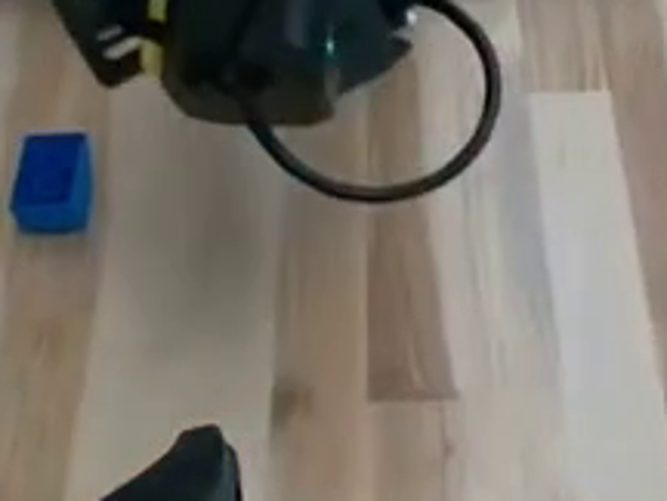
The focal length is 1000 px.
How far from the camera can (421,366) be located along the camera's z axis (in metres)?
0.46

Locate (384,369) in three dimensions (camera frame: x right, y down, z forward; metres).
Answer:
(0.024, 0.055, 0.456)

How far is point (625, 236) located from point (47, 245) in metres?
0.29

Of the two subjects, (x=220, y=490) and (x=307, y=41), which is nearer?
(x=220, y=490)

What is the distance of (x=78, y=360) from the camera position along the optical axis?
0.47 meters

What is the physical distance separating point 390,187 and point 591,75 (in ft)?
0.44

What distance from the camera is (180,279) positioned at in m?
0.49

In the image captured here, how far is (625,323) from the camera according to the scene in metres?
0.46

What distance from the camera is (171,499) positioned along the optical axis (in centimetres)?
8.6

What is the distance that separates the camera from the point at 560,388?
0.44 meters

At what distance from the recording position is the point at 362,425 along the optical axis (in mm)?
440

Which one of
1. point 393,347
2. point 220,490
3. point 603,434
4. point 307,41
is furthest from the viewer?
point 393,347

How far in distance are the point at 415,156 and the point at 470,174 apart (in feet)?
0.10

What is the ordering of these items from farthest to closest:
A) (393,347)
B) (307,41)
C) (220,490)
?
(393,347) > (307,41) > (220,490)

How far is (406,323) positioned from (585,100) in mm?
170

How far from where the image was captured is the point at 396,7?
0.43 metres

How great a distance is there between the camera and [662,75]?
548mm

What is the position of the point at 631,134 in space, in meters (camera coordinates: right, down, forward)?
(0.158, -0.061, 0.525)

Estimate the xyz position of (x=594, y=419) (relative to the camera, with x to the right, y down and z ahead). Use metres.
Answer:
(0.115, 0.074, 0.431)

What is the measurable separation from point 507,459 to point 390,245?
0.12 m

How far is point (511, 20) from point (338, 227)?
0.18 m
